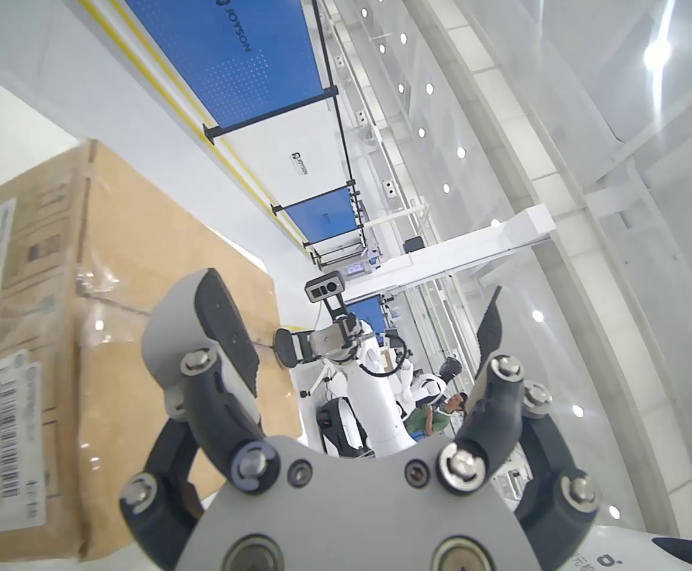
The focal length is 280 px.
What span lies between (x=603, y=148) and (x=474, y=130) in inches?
111.69

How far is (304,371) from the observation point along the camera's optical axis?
9.464ft

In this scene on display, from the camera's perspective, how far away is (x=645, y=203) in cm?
480.7

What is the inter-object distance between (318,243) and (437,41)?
6669 mm

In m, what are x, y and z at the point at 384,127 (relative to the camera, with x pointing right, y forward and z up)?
(1.106, 7.874, 4.597)

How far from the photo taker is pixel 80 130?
1.077 metres

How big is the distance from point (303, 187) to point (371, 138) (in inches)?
196.96

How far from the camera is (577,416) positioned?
613.0 cm

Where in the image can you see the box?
[154, 251]

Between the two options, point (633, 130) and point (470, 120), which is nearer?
point (633, 130)

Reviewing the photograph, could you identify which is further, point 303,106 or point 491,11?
point 491,11

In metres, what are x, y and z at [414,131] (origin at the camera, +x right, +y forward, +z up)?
(1.984, 7.815, 4.468)

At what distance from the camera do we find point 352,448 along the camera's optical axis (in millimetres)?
2527

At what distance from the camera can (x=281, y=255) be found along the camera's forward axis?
3538mm

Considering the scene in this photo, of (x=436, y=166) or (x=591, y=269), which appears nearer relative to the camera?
(x=591, y=269)

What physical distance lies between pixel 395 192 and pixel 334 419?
6.126m

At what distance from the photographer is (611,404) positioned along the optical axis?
19.287ft

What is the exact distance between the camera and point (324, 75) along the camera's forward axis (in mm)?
2090
